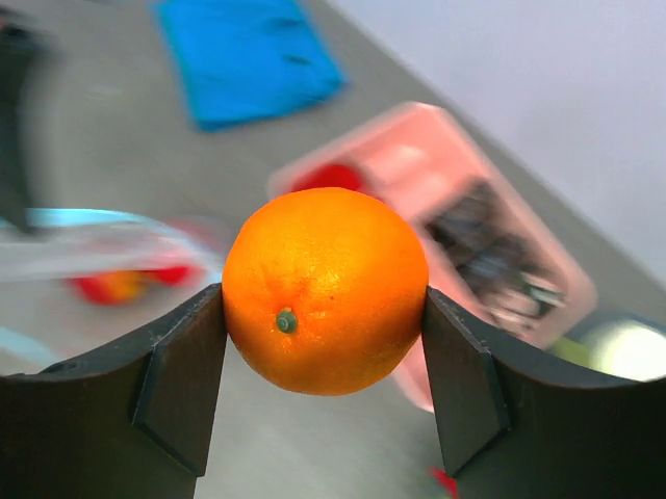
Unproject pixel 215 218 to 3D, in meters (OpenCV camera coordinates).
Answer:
(-0.152, -0.039, 0.522)

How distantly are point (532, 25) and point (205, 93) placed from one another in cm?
41.6

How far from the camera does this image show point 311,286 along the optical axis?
0.115 m

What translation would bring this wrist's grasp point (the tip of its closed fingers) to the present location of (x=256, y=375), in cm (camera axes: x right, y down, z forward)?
(-8.7, 12.7, 31.7)

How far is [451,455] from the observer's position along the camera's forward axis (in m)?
0.111

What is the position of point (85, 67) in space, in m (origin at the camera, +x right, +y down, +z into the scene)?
(-0.355, -0.260, 0.576)

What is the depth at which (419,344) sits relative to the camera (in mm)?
489

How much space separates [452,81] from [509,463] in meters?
0.596

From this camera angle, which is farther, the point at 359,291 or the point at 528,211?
the point at 528,211

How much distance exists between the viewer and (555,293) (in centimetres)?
45.1

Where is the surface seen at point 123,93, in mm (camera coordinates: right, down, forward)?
(-297, -220, 568)

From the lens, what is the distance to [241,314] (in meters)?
0.122

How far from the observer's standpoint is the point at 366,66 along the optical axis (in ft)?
2.047

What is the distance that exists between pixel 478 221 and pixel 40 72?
0.420m

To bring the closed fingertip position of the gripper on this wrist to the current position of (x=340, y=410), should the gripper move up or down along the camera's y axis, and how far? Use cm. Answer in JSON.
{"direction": "down", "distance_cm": 16.6}

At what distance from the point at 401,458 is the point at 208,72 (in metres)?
0.559

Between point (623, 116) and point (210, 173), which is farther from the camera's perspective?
point (210, 173)

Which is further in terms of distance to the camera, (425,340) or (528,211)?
(528,211)

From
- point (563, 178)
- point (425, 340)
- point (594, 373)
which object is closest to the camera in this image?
point (594, 373)

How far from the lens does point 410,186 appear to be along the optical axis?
0.556m

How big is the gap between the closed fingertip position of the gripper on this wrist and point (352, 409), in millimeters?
357

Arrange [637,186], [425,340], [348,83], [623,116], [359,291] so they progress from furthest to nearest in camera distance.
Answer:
[348,83], [637,186], [623,116], [425,340], [359,291]

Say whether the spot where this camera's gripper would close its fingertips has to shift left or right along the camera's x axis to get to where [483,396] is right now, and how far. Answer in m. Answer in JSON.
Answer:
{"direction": "right", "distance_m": 0.035}

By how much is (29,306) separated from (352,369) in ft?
1.635

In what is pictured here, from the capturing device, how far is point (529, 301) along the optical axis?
0.444m

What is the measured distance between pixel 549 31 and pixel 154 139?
500mm

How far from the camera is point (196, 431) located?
10.7 cm
